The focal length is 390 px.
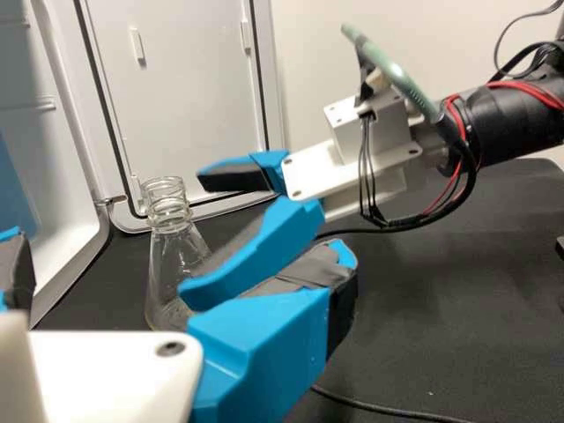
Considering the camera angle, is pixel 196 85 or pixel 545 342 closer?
pixel 545 342

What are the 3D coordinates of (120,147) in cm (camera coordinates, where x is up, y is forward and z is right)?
(8.1, 49.0, -19.7)

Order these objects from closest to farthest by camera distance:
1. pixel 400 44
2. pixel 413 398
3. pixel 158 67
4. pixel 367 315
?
pixel 413 398 → pixel 367 315 → pixel 158 67 → pixel 400 44

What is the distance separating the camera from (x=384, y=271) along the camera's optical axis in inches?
15.77

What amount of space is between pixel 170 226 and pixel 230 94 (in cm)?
28.3

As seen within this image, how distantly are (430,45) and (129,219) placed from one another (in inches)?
20.22

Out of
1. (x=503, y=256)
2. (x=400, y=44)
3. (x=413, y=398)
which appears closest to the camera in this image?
(x=413, y=398)

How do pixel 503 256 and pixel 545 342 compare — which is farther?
pixel 503 256

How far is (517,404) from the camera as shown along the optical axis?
25.3 cm

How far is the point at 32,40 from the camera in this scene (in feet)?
1.375

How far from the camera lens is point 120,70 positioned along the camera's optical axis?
46.6 cm

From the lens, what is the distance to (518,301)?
0.341 m

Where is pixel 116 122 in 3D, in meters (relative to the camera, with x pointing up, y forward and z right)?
(0.110, 0.481, -0.197)

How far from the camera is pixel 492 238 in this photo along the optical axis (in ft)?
1.448

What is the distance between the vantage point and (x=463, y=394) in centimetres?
26.4

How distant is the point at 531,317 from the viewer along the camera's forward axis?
323 millimetres

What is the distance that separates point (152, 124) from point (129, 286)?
0.677ft

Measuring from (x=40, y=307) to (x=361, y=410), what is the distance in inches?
12.04

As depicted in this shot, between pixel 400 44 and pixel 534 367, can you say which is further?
pixel 400 44

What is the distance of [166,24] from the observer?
1.552ft

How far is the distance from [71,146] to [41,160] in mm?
40

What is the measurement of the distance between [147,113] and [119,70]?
56mm

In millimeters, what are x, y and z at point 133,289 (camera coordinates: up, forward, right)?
(-81, 417, -154)
